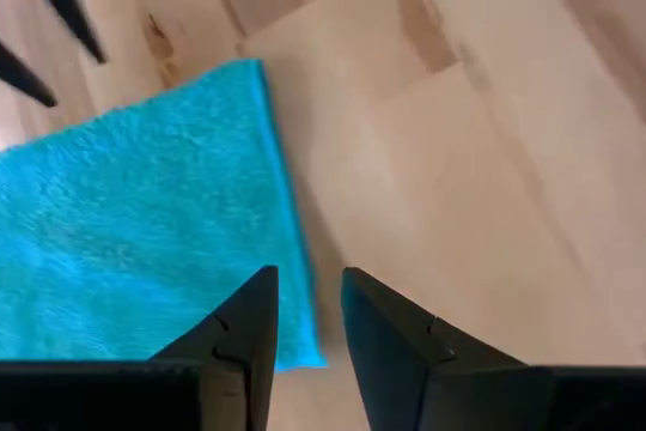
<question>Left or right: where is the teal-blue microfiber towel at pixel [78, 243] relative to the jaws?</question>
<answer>Left</answer>
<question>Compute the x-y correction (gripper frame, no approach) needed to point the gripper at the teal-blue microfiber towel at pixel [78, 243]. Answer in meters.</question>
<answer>Left by 0.122 m, down by 0.030 m</answer>
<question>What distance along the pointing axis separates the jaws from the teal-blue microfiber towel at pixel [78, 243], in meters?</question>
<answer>0.097 m</answer>
